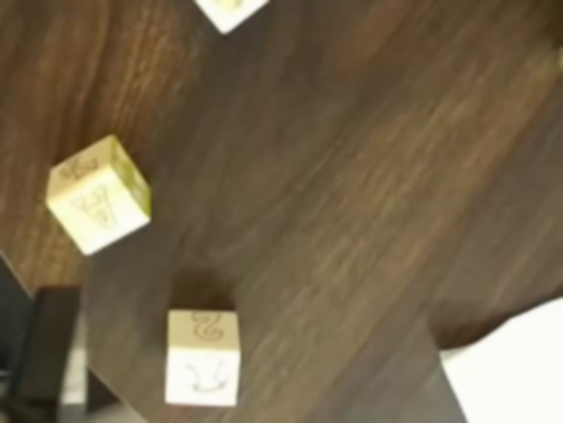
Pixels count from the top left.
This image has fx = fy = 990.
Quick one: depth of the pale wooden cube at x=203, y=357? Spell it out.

forty-one centimetres

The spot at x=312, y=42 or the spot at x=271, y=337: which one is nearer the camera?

the spot at x=312, y=42

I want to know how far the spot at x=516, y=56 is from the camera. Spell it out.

forty centimetres

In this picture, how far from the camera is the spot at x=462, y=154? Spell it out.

forty-two centimetres

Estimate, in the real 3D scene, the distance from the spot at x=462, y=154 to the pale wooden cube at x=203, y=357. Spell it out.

fourteen centimetres

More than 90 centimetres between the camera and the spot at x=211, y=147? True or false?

false

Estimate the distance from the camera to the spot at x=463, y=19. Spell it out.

thirty-nine centimetres

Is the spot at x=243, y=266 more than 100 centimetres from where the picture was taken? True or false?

false

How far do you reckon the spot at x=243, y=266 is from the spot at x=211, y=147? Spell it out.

six centimetres

